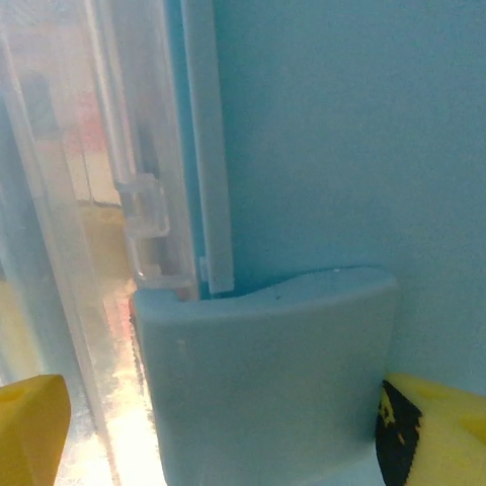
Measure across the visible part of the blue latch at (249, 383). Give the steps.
Actual size: about 4.9 cm
Edge pixels: (151, 394), (384, 370)
Size in pixels = sqrt((384 - 151)^2 + (394 - 370)^2) = 234 px
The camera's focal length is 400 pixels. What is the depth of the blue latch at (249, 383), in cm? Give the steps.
Depth = focal length * actual size / size in pixels = 400 * 4.9 / 234 = 8.4 cm
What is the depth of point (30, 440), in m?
0.076
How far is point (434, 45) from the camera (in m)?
0.064
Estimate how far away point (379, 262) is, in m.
0.078
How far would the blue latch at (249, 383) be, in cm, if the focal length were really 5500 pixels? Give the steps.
Depth = focal length * actual size / size in pixels = 5500 * 4.9 / 234 = 115.2 cm
